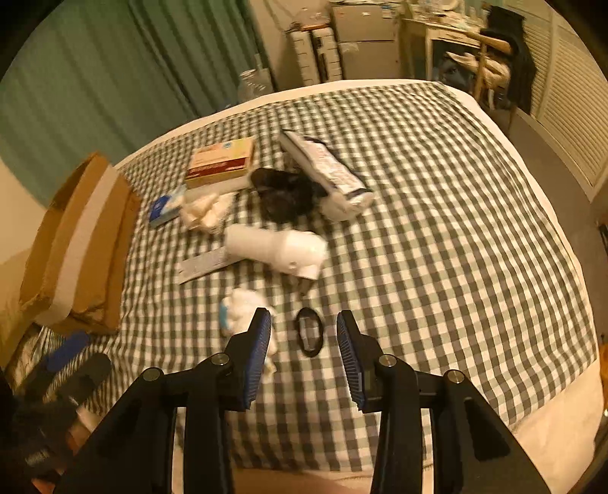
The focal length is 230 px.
depth from camera for the flat silver tube at (207, 264)
Round it.

26 cm.

How far off is the plush toy at (243, 312) from the red-and-yellow box at (222, 162)? Round it.

23 cm.

Now determine: the long wrapped pack at (329, 169) or the plush toy at (243, 312), which is farther from the camera?

The long wrapped pack.

Tell me the distance from the viewpoint to the red-and-yellow box at (222, 162). Round it.

31 cm.

Need depth of the white cylinder at (277, 247) from the camera. Round it.

21 cm.

Which one is more in the foreground, the spot at pixel (195, 345) or the spot at pixel (449, 121)?

The spot at pixel (195, 345).

In this image, is the spot at pixel (176, 160) over 20 cm away from the camera?

Yes.

How far into the scene is the spot at pixel (467, 286), counting from the camera? Round it.

19 cm.

